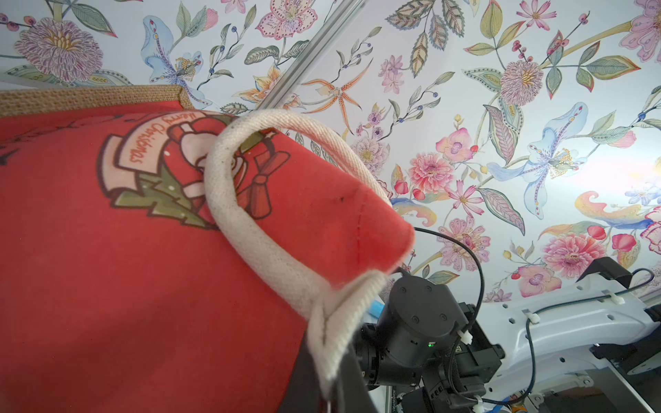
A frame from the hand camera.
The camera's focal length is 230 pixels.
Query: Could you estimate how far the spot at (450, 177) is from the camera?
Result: 66.4cm
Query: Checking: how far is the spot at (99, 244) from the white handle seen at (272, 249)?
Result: 6.6cm
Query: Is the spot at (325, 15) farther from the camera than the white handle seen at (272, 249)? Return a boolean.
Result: true
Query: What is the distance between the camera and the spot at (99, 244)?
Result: 8.9cm
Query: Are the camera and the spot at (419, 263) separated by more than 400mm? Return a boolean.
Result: true
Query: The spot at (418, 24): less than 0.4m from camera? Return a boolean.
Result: false
